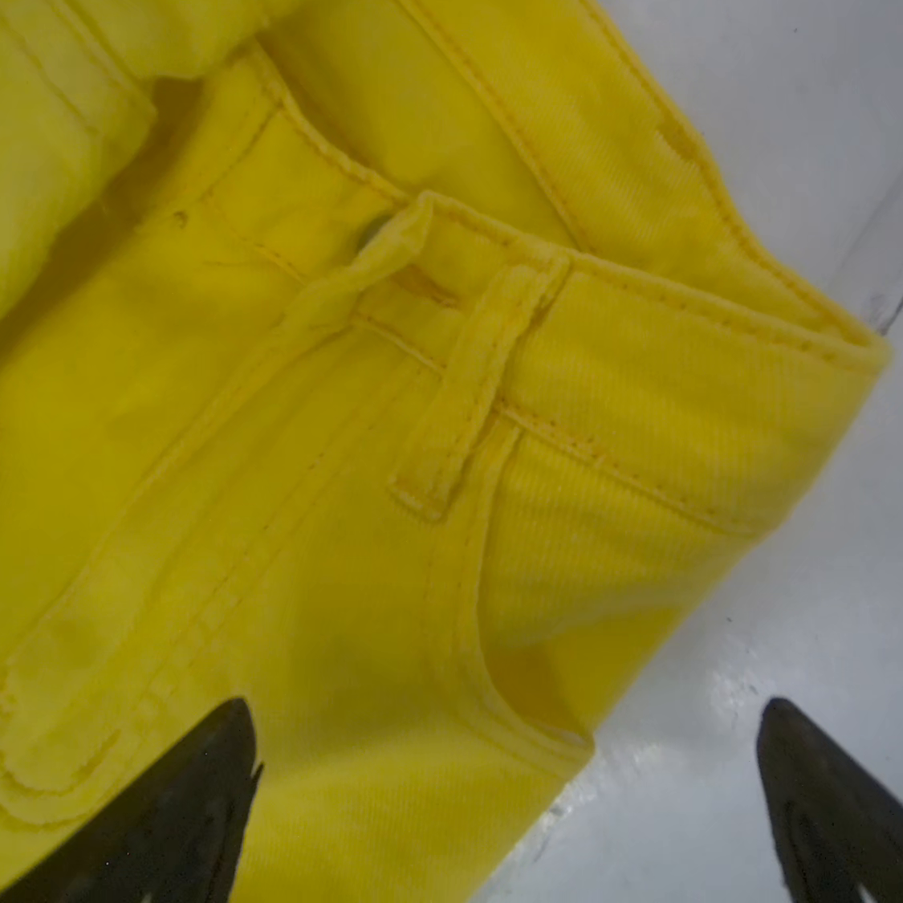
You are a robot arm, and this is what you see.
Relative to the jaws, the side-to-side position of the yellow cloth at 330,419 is 3.5cm to the left.
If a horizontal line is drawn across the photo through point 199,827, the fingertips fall above it.
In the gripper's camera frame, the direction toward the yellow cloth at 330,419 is up.
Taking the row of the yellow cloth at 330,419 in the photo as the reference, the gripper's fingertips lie below it.
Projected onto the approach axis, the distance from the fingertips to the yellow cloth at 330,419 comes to 4.2cm.
